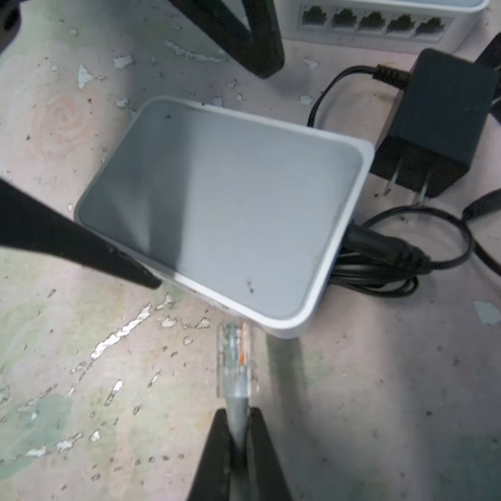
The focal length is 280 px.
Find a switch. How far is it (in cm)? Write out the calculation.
Pixel: (217, 207)
Endpoints: (183, 286), (258, 116)
Span in the image = sqrt((258 - 183)^2 + (286 - 116)^2) = 186 px
Real span: about 6.9 cm
Depth = focal length * real span / span in the image = 280 * 6.9 / 186 = 10.4 cm
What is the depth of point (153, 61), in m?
0.166
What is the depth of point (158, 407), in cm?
11.9
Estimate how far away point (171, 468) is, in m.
0.114
